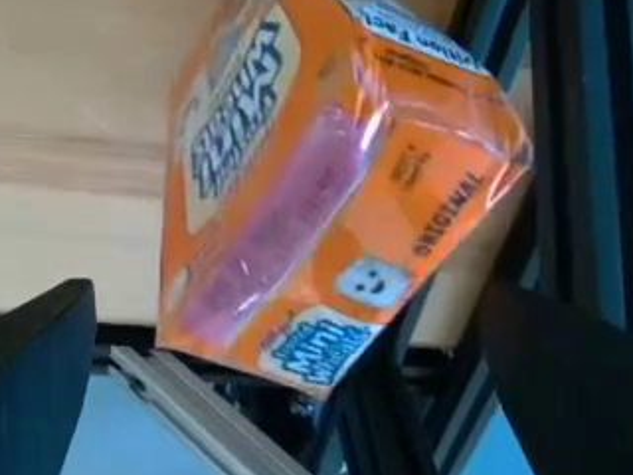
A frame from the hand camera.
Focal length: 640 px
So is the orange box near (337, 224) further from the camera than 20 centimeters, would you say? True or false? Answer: false
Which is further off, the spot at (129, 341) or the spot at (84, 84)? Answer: Probably the spot at (129, 341).
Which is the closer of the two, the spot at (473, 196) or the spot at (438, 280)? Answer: Going with the spot at (473, 196).
